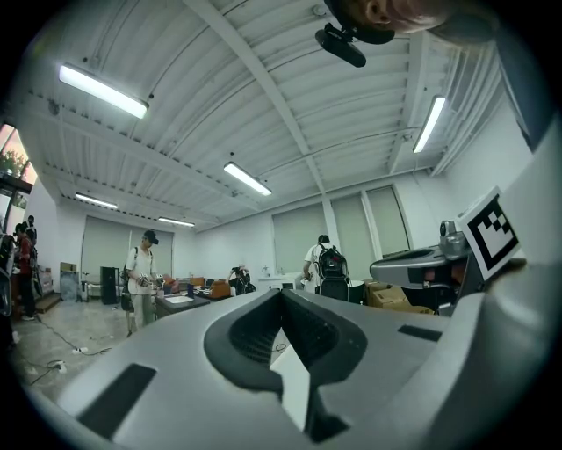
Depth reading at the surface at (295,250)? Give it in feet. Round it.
12
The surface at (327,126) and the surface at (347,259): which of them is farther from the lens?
surface at (347,259)
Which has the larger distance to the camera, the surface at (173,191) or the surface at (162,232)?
surface at (162,232)
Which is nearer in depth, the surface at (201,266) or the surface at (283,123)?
surface at (283,123)
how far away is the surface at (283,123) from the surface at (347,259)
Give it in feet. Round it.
11
